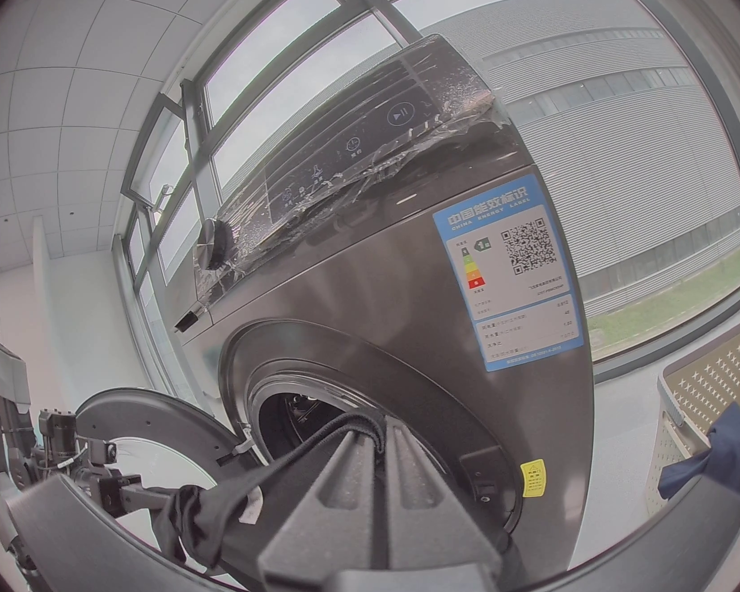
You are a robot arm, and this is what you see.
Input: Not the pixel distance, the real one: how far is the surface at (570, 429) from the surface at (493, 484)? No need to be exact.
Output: 10 centimetres.
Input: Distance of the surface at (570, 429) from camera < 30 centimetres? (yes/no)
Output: Yes.
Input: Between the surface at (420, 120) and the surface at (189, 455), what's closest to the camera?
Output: The surface at (420, 120).
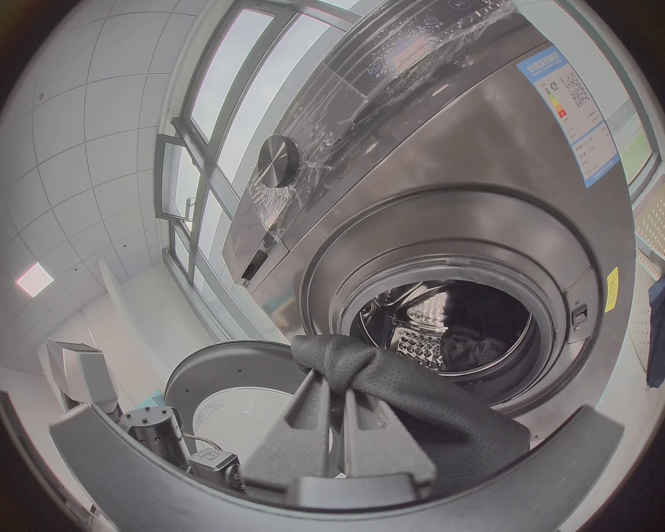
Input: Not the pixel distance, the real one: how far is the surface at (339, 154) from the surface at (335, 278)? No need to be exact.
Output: 15 centimetres.
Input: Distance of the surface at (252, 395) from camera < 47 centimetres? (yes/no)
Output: Yes.
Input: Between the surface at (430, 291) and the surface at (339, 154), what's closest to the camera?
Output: The surface at (339, 154).
